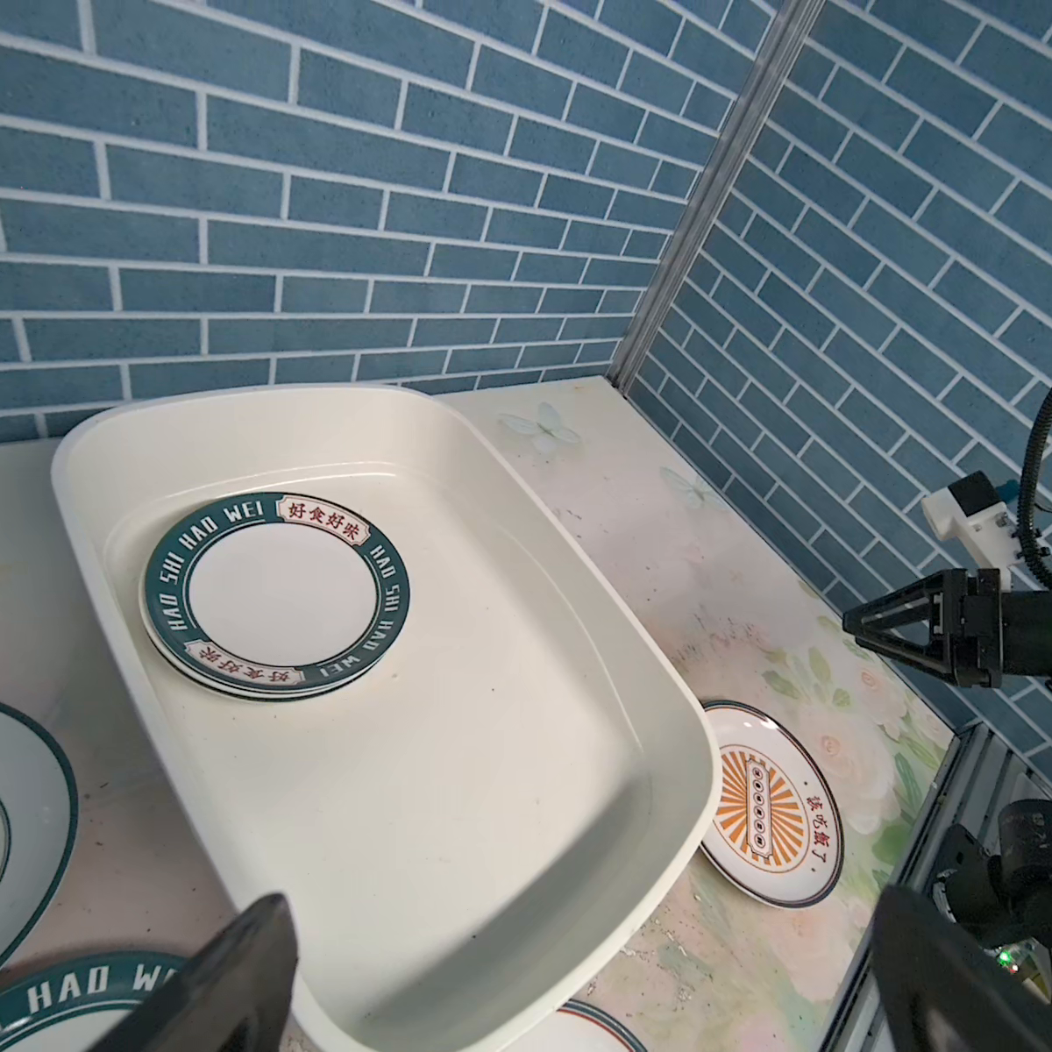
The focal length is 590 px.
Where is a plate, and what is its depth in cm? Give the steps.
Pixel: (775, 830)
Edges: (771, 904), (774, 720)
Apparent span = sqrt((774 - 771)^2 + (904 - 720)^2) = 184 px
Real span: about 16.2 cm
Distance = focal length * real span / apparent span = 590 * 16.2 / 184 = 51.9 cm
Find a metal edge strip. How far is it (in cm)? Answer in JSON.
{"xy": [676, 253], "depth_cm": 89.5}
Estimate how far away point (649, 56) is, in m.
0.64
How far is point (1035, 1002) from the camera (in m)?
0.07
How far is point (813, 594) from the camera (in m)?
0.81
